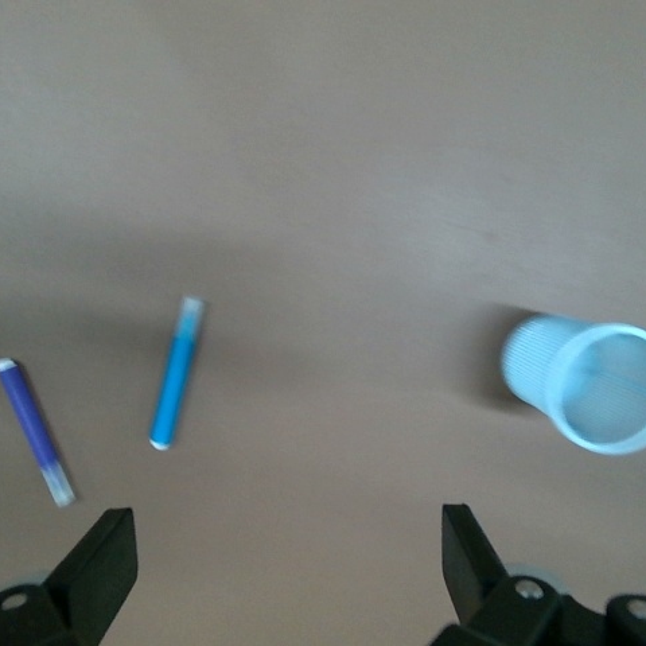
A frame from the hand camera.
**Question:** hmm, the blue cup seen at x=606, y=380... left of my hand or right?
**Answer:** Right.

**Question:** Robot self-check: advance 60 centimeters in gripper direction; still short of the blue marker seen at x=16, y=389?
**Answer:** No.

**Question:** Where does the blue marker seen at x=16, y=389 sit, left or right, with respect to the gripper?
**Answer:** Left.

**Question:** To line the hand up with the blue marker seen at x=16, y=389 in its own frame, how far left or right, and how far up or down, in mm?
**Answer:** Left: 240 millimeters, then down: 24 millimeters.

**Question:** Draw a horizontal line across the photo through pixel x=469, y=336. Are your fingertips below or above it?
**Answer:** Below.

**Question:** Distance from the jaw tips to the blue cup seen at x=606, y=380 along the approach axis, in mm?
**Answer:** Around 254 millimeters.

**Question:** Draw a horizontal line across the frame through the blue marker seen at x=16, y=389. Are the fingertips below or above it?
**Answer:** Below.

